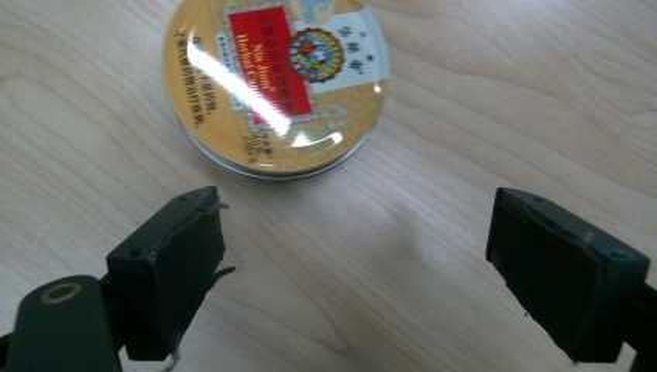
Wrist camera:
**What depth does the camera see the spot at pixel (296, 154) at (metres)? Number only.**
0.099

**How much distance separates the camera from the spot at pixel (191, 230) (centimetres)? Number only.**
7.3

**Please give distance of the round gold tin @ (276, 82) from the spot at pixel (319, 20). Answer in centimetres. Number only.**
2.5

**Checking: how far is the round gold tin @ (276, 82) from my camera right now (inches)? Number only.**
4.0

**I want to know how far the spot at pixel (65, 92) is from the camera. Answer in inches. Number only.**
4.5

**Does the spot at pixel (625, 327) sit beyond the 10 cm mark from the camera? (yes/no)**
No

